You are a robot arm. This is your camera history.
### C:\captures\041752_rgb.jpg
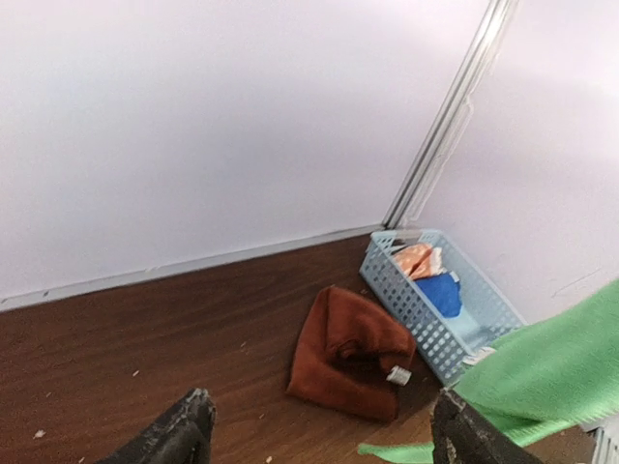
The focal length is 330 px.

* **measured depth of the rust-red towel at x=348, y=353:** 40.6 cm
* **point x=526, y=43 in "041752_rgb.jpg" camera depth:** 47.5 cm
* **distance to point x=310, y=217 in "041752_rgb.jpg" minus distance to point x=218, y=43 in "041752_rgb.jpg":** 31.0 cm
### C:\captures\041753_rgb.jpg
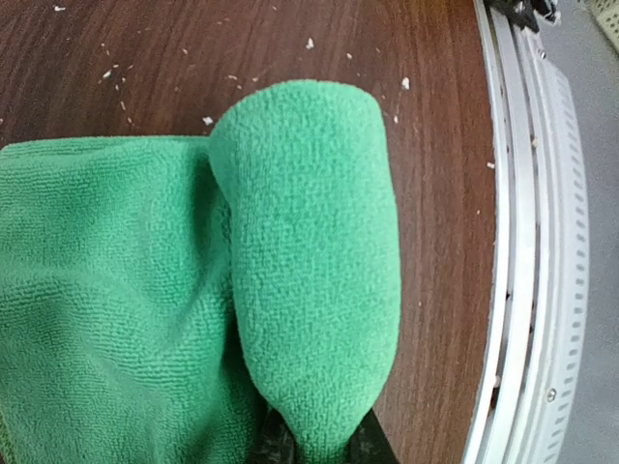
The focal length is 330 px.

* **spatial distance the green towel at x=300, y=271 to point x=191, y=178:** 4.9 cm
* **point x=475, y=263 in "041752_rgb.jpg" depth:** 67.0 cm
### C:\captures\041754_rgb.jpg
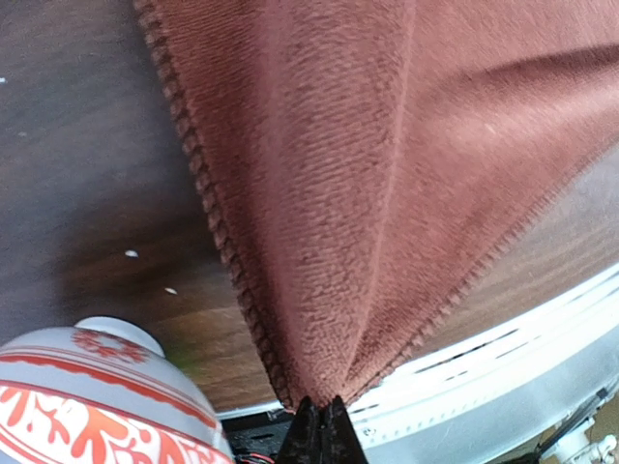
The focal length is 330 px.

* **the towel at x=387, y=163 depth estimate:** 9.6 cm
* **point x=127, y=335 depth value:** 11.9 cm
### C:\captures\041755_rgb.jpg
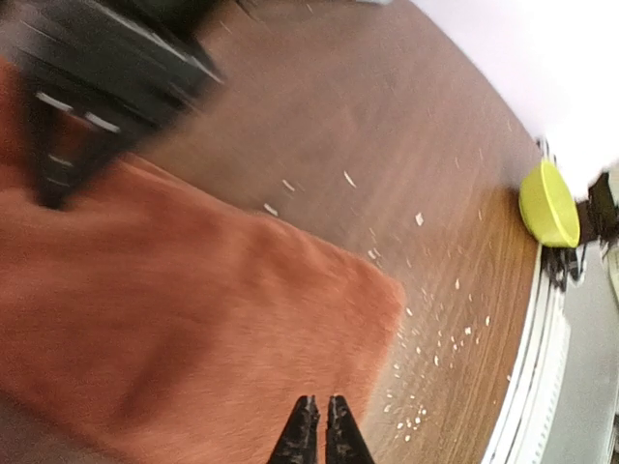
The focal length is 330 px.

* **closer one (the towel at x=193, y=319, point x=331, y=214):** the towel at x=193, y=319
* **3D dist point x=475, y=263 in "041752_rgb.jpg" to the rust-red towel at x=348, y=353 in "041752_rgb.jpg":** 42.0 cm
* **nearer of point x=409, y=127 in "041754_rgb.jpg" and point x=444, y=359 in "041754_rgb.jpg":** point x=409, y=127 in "041754_rgb.jpg"
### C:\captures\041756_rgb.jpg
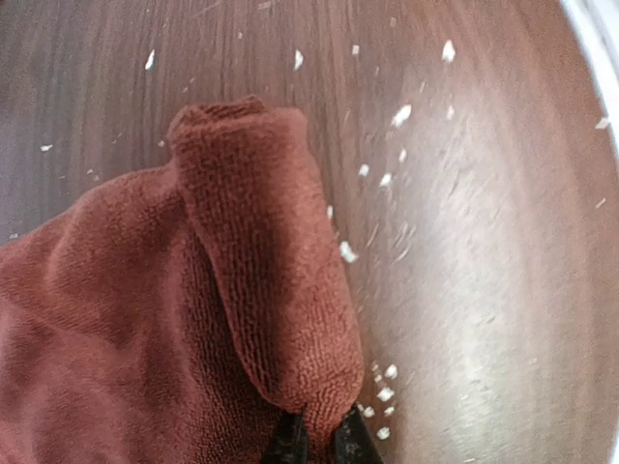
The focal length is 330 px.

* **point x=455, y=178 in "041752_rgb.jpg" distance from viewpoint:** 68.0 cm
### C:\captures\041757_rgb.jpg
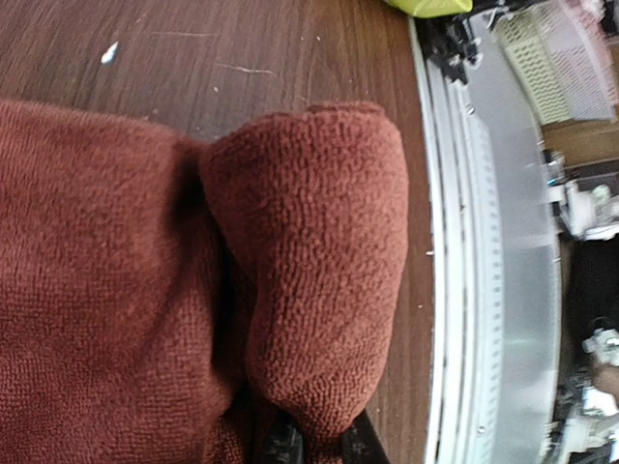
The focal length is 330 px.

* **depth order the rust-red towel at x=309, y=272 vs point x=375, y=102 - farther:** point x=375, y=102
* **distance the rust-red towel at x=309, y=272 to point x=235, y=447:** 6.3 cm
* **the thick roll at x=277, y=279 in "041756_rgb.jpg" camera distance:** 8.8 cm
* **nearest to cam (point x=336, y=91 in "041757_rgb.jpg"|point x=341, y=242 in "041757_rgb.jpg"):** point x=341, y=242 in "041757_rgb.jpg"
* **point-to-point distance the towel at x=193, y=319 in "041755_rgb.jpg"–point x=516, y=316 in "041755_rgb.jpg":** 30.8 cm
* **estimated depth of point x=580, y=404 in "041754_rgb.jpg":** 50.8 cm
